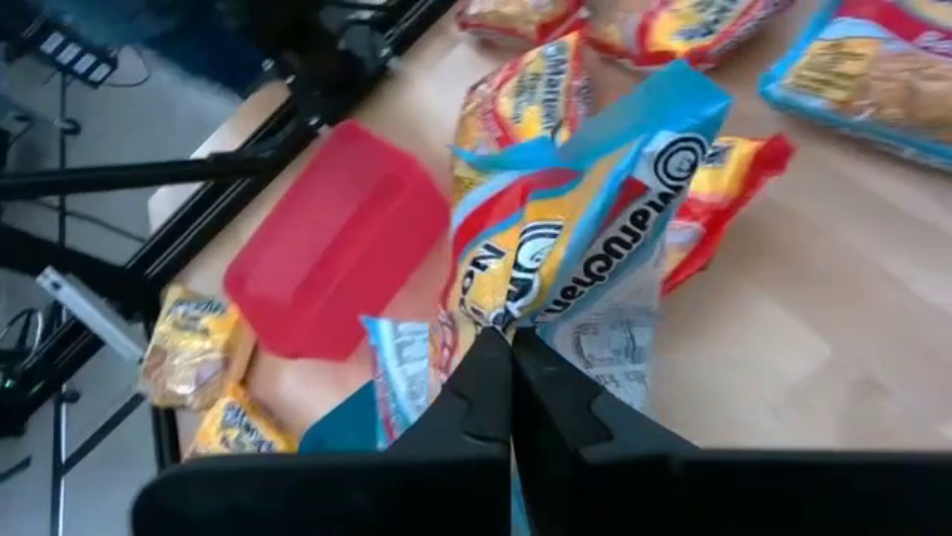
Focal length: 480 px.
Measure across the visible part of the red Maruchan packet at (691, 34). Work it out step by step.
Physical size ≈ 12.0 cm
Edges: (588, 34), (753, 34)
Apparent size = 753 - 588 = 165 px
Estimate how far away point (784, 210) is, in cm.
28.9
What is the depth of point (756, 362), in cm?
26.7
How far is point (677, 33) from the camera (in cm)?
31.8
